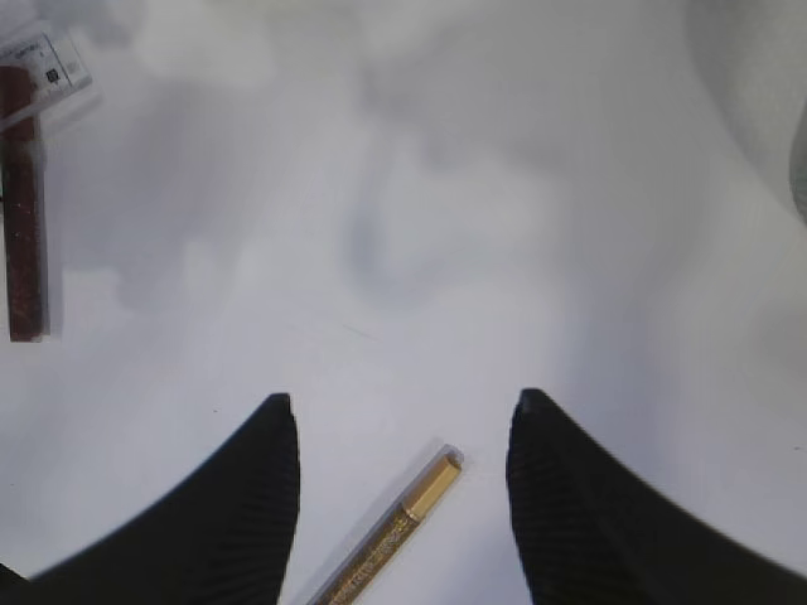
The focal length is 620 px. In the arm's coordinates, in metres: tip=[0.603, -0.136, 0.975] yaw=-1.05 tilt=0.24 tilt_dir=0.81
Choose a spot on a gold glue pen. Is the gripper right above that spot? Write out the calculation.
Gold glue pen: at (394, 530)
Going straight down, the gripper lands at: (420, 259)
Error right in the picture ≈ -0.011 m
Error up in the picture ≈ -0.130 m
Picture right, in the arm's axes = (cos(yaw), sin(yaw)) = (cos(-1.05), sin(-1.05)) = (0.498, -0.867)
Picture up, in the arm's axes = (-sin(yaw), cos(yaw)) = (0.867, 0.498)
Move = error right * picture right + error up * picture up = -0.011 * (0.498, -0.867) + (-0.130) * (0.867, 0.498) = (-0.118, -0.055) m
Target = tip + move = (0.603, -0.136) + (-0.118, -0.055) = (0.485, -0.191) m
Length of the move = sqrt((-0.118)^2 + (-0.055)^2) = 0.130 m
Lined up (within 0.02 m)? 0.130 >= 0.02, so no
